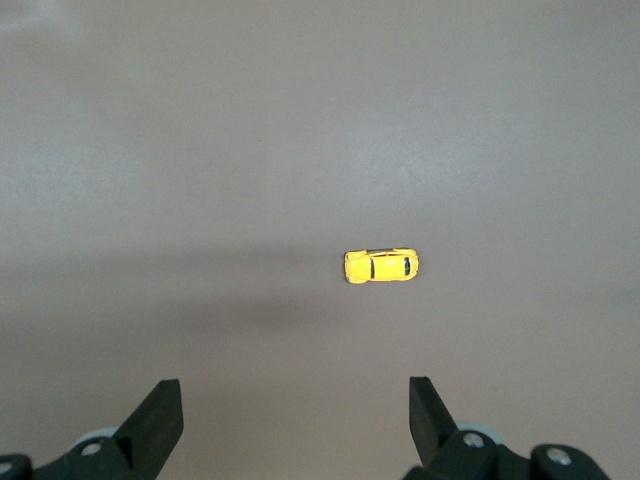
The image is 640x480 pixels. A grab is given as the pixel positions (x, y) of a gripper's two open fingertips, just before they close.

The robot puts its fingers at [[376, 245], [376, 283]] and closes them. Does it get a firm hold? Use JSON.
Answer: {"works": true}

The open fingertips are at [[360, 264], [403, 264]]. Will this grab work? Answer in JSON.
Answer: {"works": false, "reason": "too_narrow"}

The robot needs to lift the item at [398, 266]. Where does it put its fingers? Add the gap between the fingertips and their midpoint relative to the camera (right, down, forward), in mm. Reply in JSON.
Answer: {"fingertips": [[379, 243], [381, 284]], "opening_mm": 62, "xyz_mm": [86, 34, 574]}

